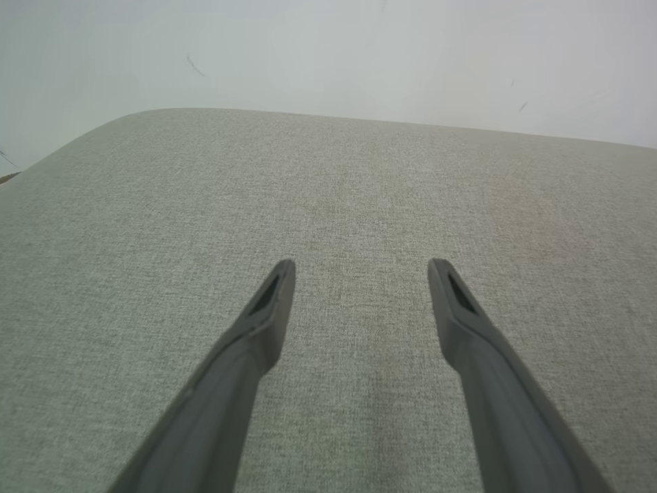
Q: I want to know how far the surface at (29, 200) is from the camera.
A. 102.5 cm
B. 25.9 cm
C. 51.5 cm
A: B
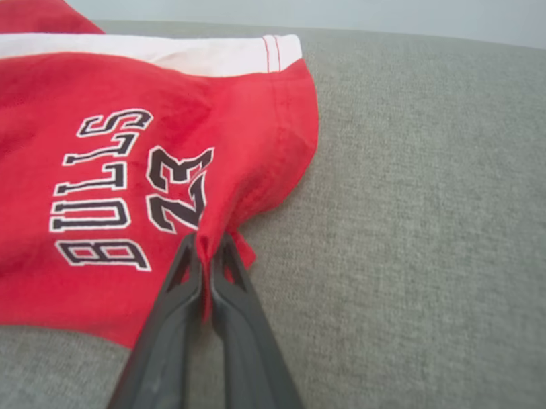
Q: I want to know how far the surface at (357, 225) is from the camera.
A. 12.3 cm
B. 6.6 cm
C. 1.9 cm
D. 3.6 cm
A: A
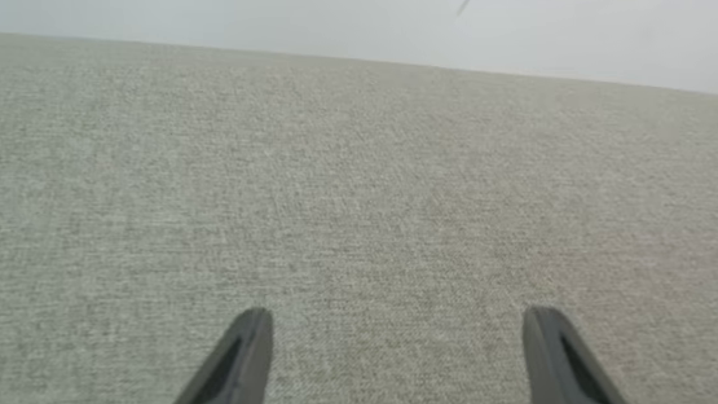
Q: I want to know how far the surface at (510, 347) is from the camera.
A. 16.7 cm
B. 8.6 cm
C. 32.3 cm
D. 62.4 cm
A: A
